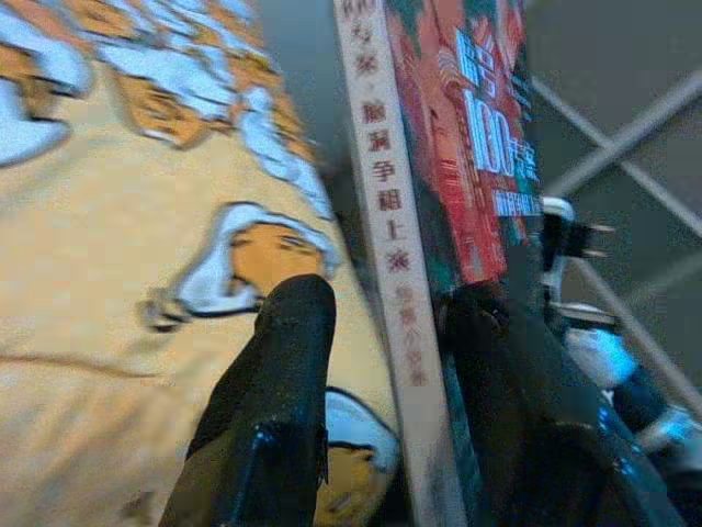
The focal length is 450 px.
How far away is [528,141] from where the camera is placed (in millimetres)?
237

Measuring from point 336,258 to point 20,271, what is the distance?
1.203 ft

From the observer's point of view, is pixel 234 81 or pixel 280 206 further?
pixel 234 81

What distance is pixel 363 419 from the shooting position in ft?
1.548

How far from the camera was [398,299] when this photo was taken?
81mm

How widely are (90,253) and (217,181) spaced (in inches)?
7.73

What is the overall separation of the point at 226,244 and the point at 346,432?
0.221 meters

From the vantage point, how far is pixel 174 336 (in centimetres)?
35.0

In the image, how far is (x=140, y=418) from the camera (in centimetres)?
31.0

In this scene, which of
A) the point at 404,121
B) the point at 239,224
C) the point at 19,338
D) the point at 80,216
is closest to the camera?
the point at 404,121

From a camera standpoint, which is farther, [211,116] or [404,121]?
[211,116]

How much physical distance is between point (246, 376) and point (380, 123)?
0.048 metres

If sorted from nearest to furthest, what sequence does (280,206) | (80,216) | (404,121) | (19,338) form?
1. (404,121)
2. (19,338)
3. (80,216)
4. (280,206)

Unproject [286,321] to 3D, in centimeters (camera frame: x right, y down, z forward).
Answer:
(-1.2, 1.0, 8.0)

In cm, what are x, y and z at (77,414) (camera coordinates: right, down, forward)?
(-17.4, 9.2, 28.1)

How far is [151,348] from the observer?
332 millimetres

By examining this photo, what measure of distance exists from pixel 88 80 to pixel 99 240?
8.21 inches

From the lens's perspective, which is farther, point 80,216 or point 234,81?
point 234,81

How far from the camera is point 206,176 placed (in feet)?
1.629

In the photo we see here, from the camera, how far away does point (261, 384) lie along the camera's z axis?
66mm

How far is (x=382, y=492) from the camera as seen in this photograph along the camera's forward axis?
52.0 centimetres

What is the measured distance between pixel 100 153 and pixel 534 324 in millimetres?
431

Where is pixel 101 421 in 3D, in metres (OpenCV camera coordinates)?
(-0.165, 0.100, 0.291)
